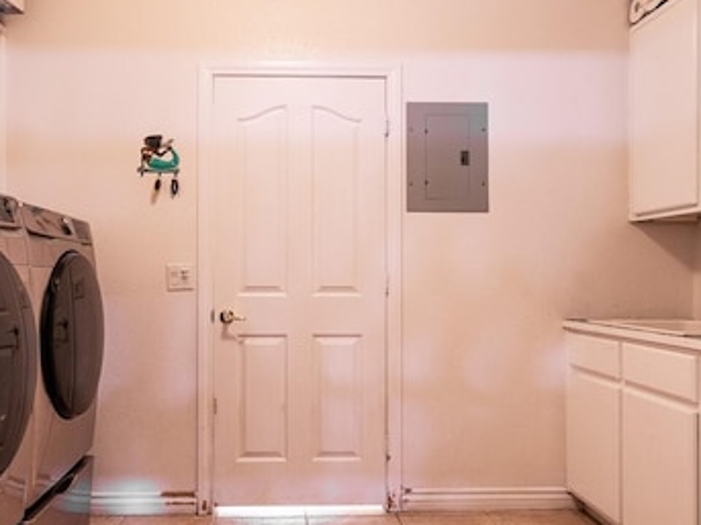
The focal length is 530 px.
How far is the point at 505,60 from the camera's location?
260 centimetres

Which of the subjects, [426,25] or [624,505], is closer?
[624,505]

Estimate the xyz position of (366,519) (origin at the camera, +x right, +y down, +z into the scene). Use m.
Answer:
(0.06, 1.16, 2.35)

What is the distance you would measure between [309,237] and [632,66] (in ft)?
5.67

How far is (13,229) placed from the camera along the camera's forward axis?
1413 millimetres

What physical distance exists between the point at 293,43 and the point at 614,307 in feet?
6.42

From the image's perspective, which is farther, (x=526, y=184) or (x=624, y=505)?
(x=526, y=184)

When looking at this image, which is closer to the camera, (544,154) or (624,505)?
(624,505)

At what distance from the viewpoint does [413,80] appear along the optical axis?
2538 millimetres

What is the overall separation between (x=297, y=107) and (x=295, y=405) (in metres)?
1.39

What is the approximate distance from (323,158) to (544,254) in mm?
1141

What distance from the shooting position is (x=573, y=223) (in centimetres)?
263

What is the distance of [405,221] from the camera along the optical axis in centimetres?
252

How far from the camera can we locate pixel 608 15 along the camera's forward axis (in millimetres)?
2672

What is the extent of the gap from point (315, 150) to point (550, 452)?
5.90 feet

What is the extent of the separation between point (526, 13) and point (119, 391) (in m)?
2.60

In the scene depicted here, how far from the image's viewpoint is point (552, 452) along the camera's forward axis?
2.56 meters

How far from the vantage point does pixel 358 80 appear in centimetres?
250

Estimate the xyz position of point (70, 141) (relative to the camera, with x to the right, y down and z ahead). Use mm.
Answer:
(-1301, -557, 2331)

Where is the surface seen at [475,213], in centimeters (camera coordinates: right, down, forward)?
(57, -23, 256)

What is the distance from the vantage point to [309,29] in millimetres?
2476
